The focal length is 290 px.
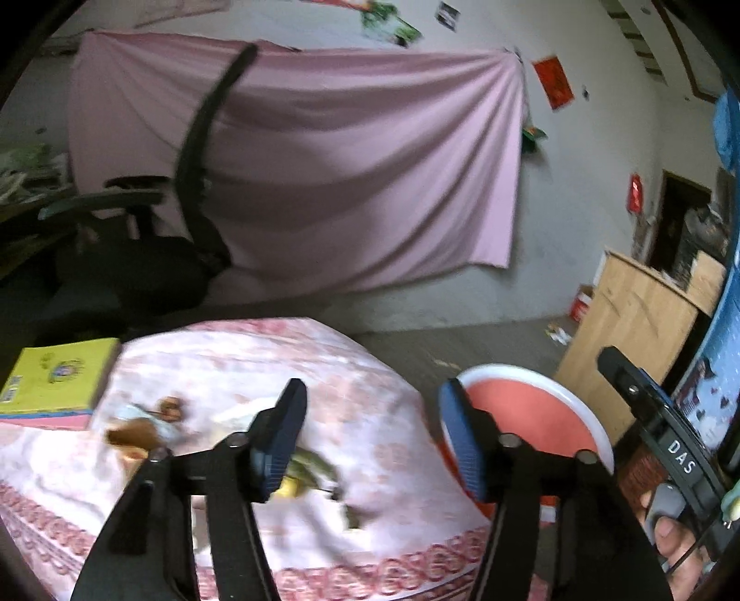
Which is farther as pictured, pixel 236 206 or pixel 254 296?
pixel 254 296

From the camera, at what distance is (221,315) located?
3.229 feet

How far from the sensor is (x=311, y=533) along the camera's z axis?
146 mm

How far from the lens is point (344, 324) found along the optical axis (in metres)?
1.285

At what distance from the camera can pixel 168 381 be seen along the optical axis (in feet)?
0.760

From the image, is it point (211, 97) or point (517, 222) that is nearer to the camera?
point (211, 97)

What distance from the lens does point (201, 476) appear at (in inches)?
2.38

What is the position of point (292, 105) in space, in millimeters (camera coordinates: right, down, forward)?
(-255, -675, 721)

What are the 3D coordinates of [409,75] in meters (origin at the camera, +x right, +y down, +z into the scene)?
(0.142, -0.895, 0.791)

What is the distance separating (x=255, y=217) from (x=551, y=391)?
95.6 cm

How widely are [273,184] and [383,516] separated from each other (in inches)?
36.86

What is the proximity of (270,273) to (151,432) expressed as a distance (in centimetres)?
88.3

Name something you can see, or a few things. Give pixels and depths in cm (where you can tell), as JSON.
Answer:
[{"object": "yellow book", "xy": [55, 379]}, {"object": "pale wrapper", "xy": [166, 429], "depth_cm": 18.8}, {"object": "brown torn cup", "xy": [129, 437]}, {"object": "pink floral tablecloth", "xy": [370, 370], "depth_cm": 32.1}]

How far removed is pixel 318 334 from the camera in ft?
1.212

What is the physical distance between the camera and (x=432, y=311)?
1.430 meters

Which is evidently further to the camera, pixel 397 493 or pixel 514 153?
pixel 514 153

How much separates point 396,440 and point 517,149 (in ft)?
4.419

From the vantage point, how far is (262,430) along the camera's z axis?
3.10 inches
